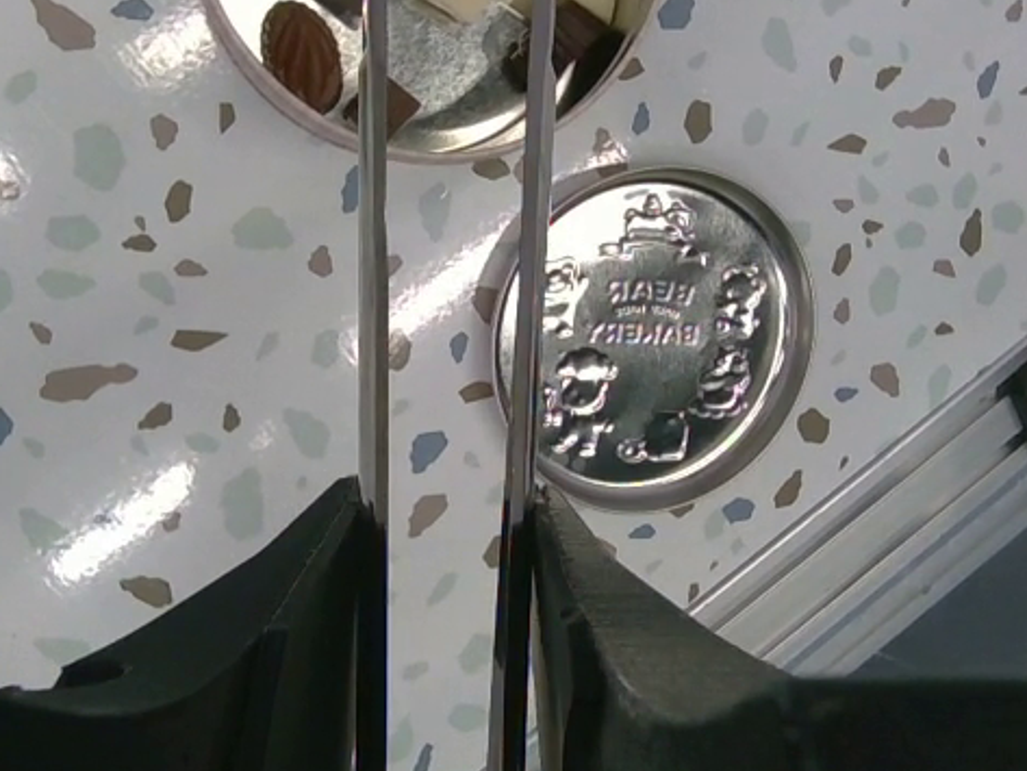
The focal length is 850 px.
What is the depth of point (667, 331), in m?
0.341
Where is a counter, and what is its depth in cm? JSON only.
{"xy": [113, 372], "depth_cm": 28.9}
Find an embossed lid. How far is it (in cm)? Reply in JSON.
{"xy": [654, 337], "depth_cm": 34.1}
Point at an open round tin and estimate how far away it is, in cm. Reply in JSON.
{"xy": [231, 44], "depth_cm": 23.7}
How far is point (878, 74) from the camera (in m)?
0.342
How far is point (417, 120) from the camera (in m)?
0.288
